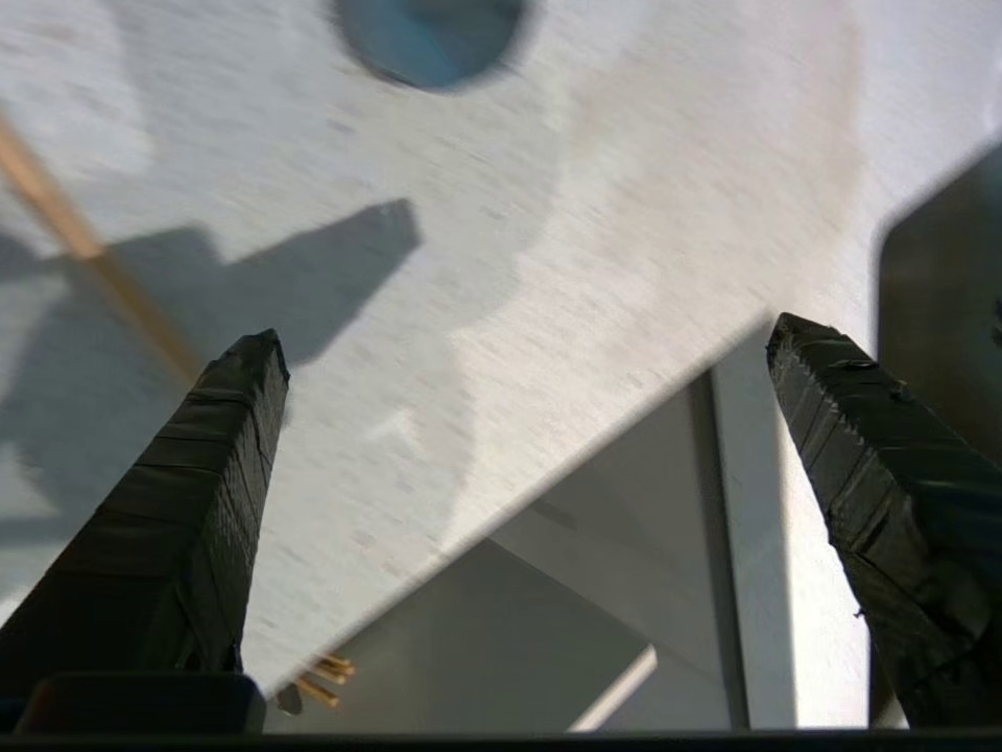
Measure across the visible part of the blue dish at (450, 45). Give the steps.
Real size ≈ 4.2 cm
Endpoints: (348, 45), (513, 45)
Apparent size = 513 - 348 = 165 px
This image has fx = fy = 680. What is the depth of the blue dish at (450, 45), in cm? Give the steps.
Distance from the camera = focal length × real size / apparent size = 680 × 4.2 / 165 = 17.3 cm
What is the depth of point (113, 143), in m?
0.14
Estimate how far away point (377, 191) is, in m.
0.18
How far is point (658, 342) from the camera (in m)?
0.27
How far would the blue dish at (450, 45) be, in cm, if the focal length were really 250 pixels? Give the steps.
Distance from the camera = focal length × real size / apparent size = 250 × 4.2 / 165 = 6.4 cm
